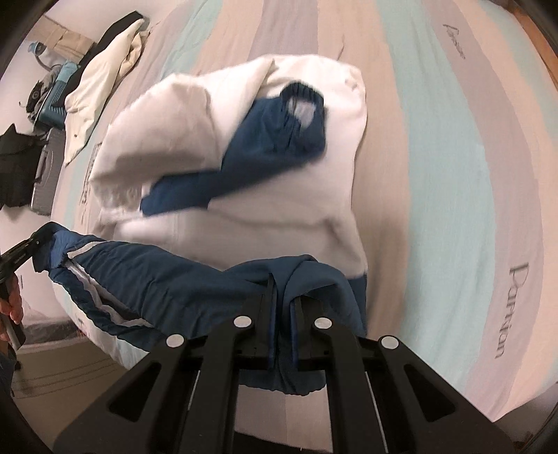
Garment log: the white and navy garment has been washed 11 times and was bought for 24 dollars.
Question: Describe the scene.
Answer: A white and navy garment lies spread on a pastel striped sheet, with black gripper fingers at the near edge. Another black gripper at the left holds a navy part of the garment. Assorted items are piled beyond the sheet at the upper left.

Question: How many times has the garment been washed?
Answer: It has been washed 11 times.

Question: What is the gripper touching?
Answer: The gripper's fingers are on a dark navy part of a garment.

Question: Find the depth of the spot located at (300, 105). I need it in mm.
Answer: 244

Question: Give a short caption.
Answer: Two grippers handling a garment on a bed

